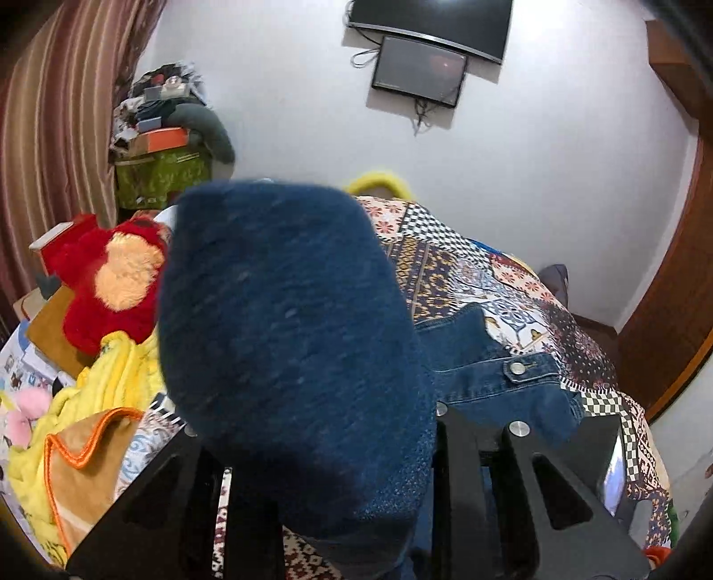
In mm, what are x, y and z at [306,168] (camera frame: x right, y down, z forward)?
(-269, -631, 1348)

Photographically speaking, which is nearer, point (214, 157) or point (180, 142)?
point (180, 142)

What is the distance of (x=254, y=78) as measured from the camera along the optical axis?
1074 millimetres

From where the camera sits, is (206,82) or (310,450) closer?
(310,450)

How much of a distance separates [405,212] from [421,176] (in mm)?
786

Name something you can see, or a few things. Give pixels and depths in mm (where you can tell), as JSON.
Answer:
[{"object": "crumpled yellow blanket", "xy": [111, 379]}, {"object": "red plush toy", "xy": [111, 285]}, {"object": "striped curtain", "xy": [54, 111]}, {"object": "patchwork quilt", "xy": [468, 267], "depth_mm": 549}, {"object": "cluttered green-draped stand", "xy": [160, 174], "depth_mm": 971}]

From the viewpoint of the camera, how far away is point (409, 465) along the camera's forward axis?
62 millimetres

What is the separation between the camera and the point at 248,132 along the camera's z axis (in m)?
1.257

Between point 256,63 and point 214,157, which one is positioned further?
point 214,157

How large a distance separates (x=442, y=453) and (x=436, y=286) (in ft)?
1.451

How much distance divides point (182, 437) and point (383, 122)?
1.395 meters

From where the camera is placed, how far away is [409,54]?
0.877 meters

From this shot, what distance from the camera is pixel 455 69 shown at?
0.879 meters

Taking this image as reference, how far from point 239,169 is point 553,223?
1.837m

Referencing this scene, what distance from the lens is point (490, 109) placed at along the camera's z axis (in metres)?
1.002

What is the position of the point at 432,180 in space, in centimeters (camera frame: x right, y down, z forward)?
(38.1, -54.0, 128.1)

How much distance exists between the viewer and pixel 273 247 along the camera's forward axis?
1.97 inches

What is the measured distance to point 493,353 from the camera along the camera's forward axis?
11.35 inches
